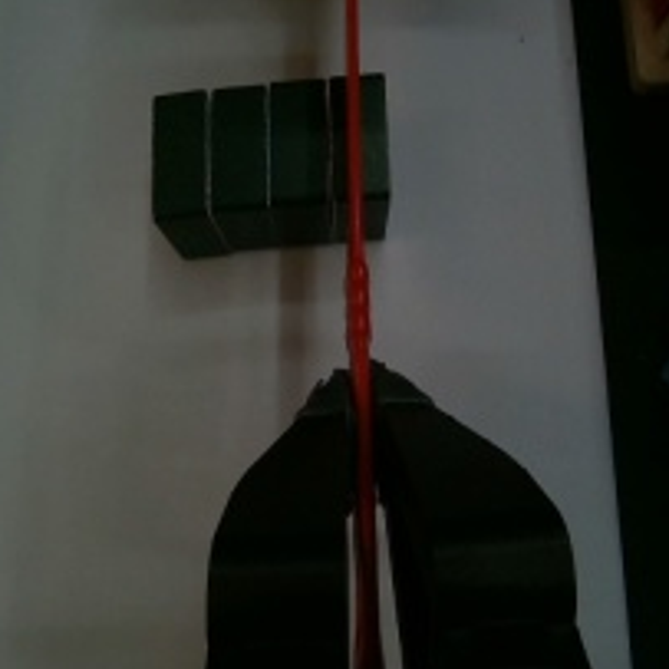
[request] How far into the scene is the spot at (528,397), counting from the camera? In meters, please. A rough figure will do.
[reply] It's 0.21 meters away.
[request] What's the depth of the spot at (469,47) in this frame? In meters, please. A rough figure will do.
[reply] It's 0.23 meters away.
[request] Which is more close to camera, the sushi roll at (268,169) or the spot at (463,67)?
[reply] That's the sushi roll at (268,169).
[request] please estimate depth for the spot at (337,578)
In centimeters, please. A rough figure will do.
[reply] Around 7 centimeters.
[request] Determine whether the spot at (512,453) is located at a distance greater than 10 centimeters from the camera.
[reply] Yep
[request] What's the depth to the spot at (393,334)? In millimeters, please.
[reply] 214 millimeters, roughly.
